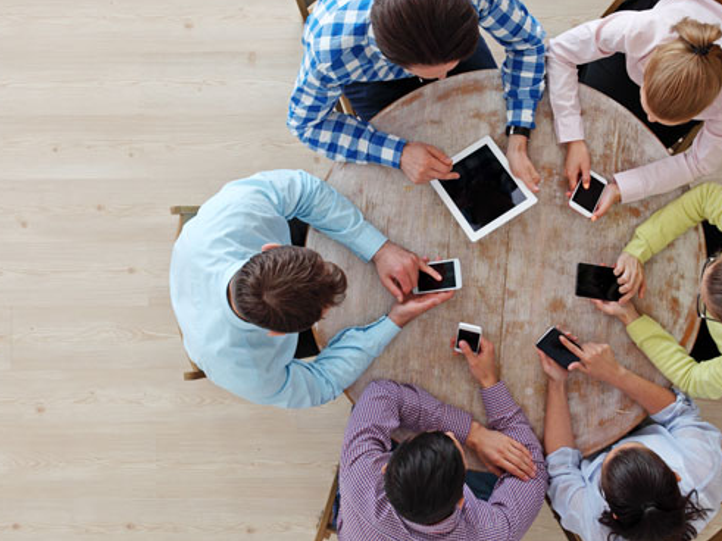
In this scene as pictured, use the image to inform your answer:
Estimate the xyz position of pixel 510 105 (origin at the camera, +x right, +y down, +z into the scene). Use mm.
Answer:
(397, -440, 1937)

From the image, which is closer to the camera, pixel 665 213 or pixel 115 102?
pixel 665 213

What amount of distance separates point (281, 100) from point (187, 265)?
1.11m

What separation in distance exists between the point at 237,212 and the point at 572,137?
0.90 meters

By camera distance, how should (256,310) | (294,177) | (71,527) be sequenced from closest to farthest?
(256,310) → (294,177) → (71,527)

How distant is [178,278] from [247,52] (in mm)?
1203

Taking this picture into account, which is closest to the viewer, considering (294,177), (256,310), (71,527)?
(256,310)

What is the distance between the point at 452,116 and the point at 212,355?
0.90 meters

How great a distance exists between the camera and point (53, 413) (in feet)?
8.78

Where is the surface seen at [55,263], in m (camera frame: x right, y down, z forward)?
(-1.15, -0.02, 2.68)

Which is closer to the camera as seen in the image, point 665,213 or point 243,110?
point 665,213

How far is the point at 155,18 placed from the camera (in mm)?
2686

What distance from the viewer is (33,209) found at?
8.79 ft

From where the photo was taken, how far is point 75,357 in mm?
2676

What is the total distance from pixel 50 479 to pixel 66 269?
79 cm

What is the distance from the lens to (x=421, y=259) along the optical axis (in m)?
1.93

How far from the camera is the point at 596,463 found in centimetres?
199

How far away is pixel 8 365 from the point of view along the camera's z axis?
8.79ft

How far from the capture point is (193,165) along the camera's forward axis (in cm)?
270

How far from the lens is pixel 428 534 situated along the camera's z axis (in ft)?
5.93

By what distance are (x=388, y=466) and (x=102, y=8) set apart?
201 cm

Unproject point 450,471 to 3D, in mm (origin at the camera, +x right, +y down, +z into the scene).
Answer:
(207, 465, 1682)
